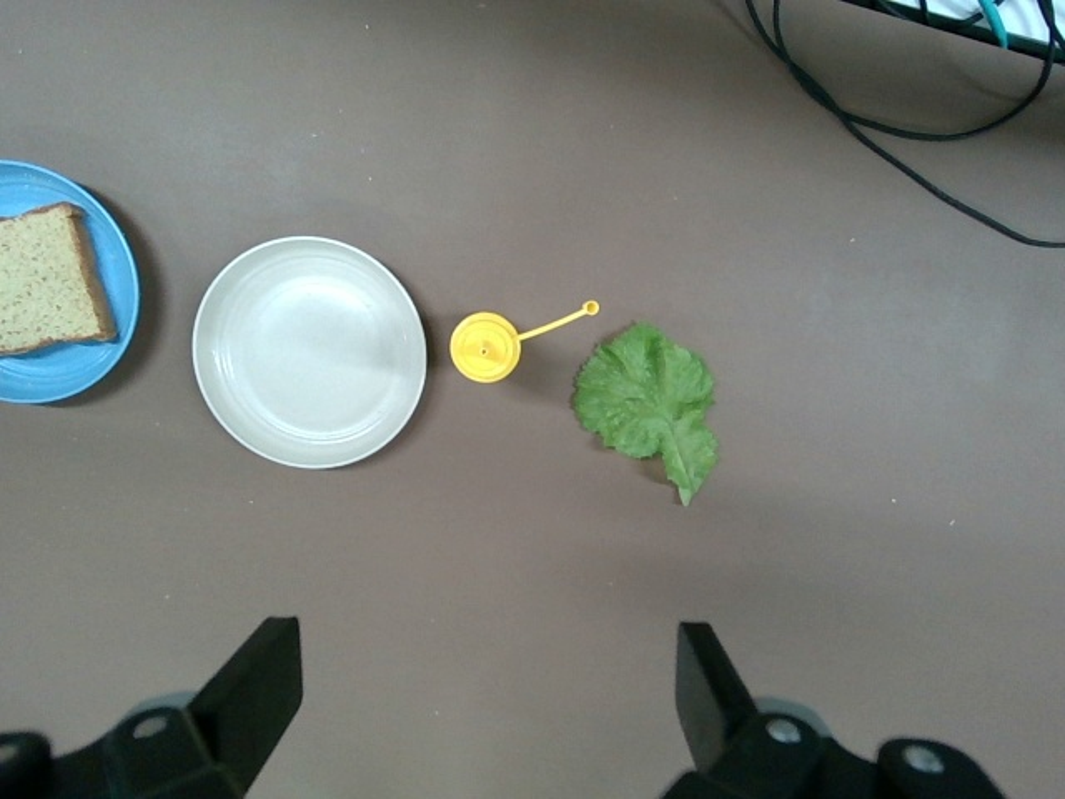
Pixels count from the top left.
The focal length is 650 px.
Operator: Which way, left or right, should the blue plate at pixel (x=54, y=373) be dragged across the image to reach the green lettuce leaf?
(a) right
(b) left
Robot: a
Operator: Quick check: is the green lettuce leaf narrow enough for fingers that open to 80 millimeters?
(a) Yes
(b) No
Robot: b
